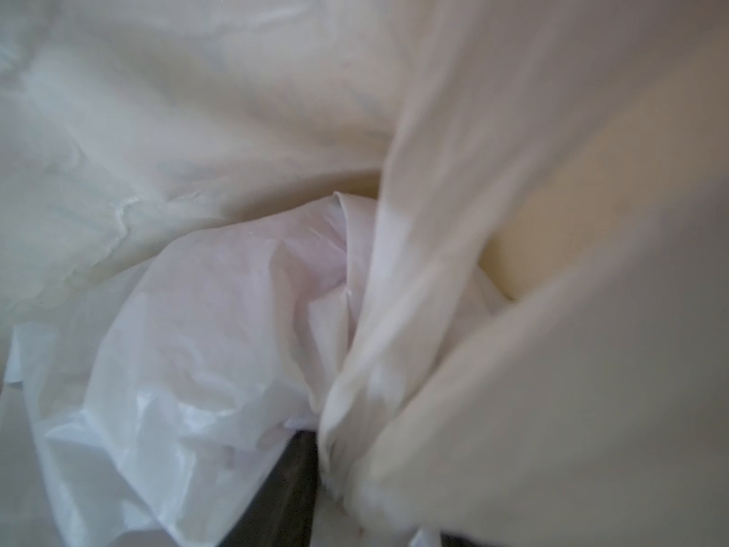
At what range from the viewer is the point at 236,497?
8.9 centimetres

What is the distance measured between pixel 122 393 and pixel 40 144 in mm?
69

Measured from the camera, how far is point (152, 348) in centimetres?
8.8

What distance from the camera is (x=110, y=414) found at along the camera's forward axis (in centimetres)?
8.6

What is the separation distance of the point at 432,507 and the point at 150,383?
0.08 m

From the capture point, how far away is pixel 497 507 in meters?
0.09

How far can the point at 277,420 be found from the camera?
0.295 feet

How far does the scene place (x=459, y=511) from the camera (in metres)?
0.07

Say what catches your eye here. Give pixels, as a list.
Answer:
- thin white plastic bag [186,379]

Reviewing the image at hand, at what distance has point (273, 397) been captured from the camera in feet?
0.29

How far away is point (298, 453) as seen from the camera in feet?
0.27

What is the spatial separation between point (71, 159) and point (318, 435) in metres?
0.10

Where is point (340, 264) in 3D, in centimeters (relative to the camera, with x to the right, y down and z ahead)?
(-0.8, -0.3, 10.3)

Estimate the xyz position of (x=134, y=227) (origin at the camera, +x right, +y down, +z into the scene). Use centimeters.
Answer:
(-7.7, -1.5, 10.5)

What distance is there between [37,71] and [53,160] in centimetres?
2.2
